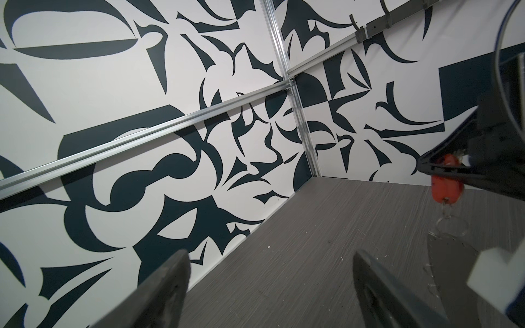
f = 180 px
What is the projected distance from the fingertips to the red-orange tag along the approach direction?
around 7.1 centimeters
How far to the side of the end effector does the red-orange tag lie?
16.0 centimeters right
